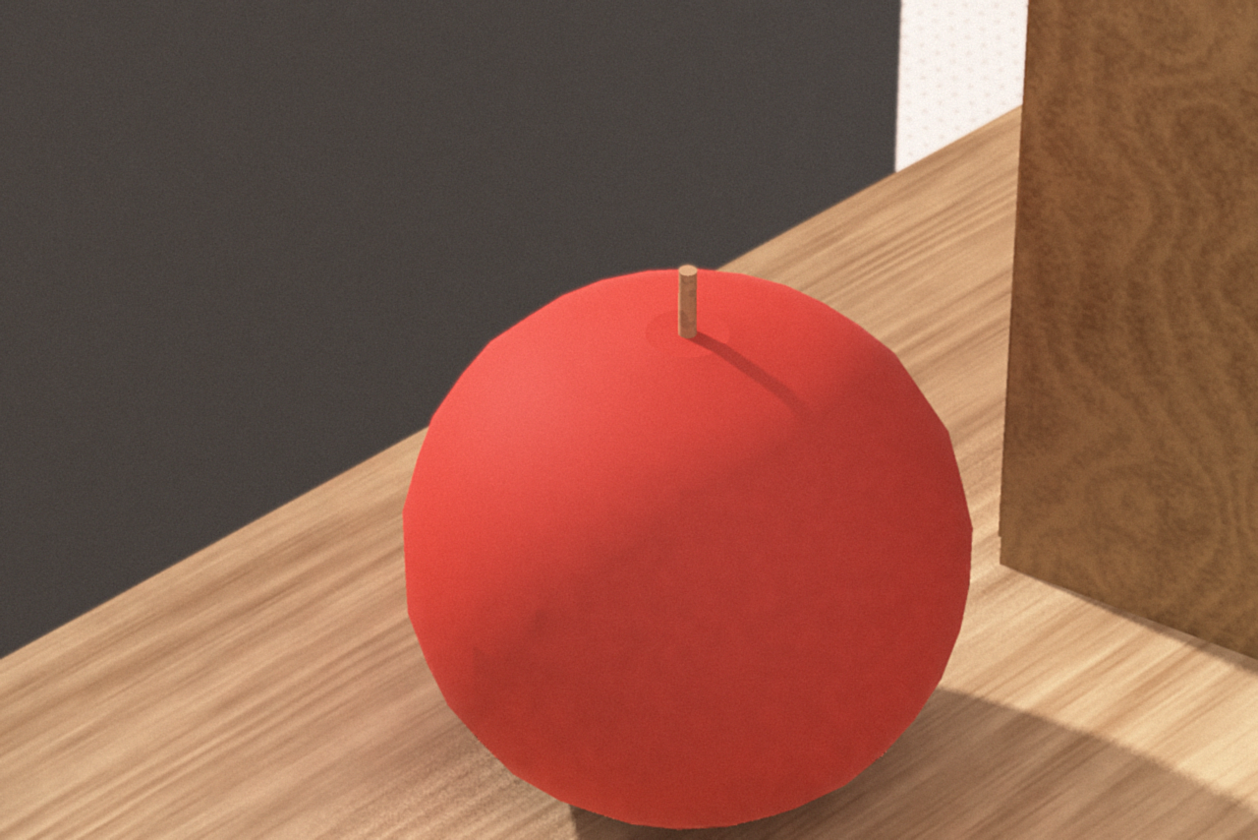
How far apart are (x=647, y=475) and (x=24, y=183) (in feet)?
1.401

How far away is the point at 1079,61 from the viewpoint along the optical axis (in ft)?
2.049

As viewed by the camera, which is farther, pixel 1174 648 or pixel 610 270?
pixel 610 270

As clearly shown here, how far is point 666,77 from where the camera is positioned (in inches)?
44.57

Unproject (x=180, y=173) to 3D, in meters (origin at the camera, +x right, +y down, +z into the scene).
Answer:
(-0.102, -0.056, 1.023)

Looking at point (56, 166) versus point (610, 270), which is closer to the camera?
point (56, 166)

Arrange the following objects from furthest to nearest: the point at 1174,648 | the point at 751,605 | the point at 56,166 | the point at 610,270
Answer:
the point at 610,270 → the point at 56,166 → the point at 1174,648 → the point at 751,605

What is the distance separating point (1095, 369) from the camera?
0.652 meters

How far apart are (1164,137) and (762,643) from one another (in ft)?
0.313

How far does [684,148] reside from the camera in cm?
115.0

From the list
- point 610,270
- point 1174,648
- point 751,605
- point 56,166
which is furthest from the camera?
point 610,270

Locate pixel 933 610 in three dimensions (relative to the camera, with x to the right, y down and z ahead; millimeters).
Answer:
(41, 26, 605)

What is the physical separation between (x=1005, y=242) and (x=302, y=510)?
0.445 feet

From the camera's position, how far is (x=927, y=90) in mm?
2204

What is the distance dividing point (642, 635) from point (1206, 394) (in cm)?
10.3

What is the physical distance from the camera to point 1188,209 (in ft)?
2.058

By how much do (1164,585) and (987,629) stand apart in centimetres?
2.7

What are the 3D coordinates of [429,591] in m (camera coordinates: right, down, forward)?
(-0.027, 0.023, 0.608)

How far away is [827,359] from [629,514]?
0.124ft

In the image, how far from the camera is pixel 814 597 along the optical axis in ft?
1.937

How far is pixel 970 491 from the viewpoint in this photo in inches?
27.45

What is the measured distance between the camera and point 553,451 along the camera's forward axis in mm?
594
